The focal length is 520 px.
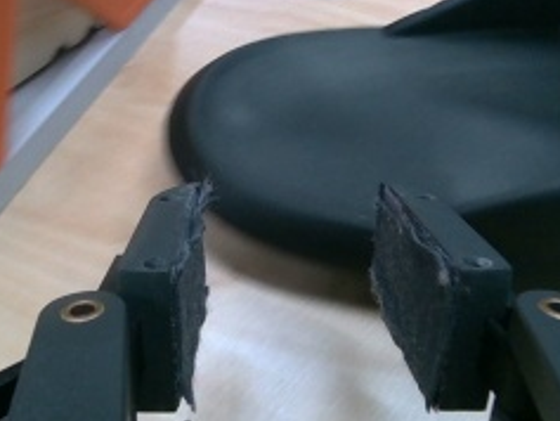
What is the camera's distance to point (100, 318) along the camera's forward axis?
6.6 centimetres

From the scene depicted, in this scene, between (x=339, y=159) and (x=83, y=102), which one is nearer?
(x=339, y=159)

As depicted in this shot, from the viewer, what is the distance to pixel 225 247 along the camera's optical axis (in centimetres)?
15.4

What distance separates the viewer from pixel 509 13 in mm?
183

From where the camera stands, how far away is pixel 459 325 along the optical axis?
7.3 centimetres

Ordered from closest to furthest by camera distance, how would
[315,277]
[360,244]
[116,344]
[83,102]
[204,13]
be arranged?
[116,344] → [360,244] → [315,277] → [83,102] → [204,13]

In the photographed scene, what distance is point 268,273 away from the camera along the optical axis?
0.490ft

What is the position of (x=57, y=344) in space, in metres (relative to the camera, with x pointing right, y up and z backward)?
(-0.027, -0.016, -0.062)

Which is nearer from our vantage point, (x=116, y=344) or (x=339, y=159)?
(x=116, y=344)

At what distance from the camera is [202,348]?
136 millimetres

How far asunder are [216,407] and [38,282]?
0.209 ft

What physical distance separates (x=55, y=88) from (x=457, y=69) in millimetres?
139

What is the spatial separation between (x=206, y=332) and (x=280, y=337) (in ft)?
0.07

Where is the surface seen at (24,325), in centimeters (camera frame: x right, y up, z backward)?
(-7.1, -3.2, -13.9)

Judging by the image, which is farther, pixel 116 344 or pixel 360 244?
pixel 360 244

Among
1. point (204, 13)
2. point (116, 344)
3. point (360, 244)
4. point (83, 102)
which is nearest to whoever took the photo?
point (116, 344)

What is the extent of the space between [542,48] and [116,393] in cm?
18.7

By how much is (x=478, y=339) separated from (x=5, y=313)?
4.89 inches

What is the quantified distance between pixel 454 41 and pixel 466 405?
14.3 cm

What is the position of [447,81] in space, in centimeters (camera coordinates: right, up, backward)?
(5.6, 4.3, -17.4)

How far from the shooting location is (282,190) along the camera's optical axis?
0.13 metres

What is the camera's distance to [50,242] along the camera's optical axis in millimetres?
154

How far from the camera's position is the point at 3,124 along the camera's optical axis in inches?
5.82
